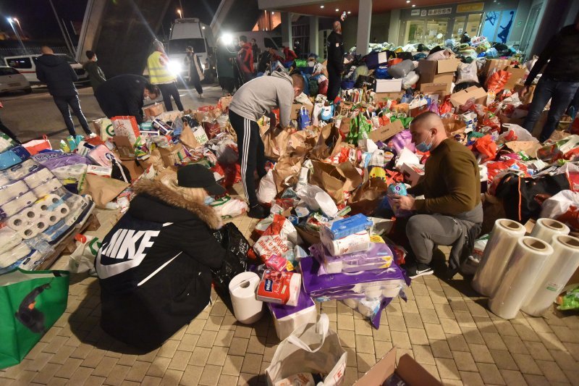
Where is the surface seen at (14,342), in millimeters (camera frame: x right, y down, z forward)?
(-2021, 1100, 1914)

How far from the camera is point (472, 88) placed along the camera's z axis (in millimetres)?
6289

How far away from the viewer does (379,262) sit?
6.88 feet

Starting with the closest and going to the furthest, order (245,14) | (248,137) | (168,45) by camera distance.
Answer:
1. (248,137)
2. (168,45)
3. (245,14)

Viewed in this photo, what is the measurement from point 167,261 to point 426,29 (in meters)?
17.8

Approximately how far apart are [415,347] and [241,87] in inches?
125

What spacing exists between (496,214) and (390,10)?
1670cm

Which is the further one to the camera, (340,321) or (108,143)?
(108,143)

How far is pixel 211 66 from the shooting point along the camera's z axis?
48.8 ft

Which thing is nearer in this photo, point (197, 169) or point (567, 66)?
point (197, 169)

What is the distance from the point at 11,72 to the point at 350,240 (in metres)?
18.1

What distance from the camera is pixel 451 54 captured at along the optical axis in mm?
7488

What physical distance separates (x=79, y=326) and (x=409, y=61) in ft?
29.2

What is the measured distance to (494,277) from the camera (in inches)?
84.8

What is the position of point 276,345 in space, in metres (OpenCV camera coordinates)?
(-0.10, 1.19, 2.03)

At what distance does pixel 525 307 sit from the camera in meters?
2.14

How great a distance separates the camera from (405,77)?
23.9 ft

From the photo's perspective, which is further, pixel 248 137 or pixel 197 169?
pixel 248 137

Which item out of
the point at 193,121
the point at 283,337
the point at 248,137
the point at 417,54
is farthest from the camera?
the point at 417,54

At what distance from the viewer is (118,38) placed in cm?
1556

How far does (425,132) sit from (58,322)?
11.9ft

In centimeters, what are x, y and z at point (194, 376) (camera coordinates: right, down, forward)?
(-68, 131, 186)

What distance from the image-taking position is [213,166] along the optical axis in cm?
450
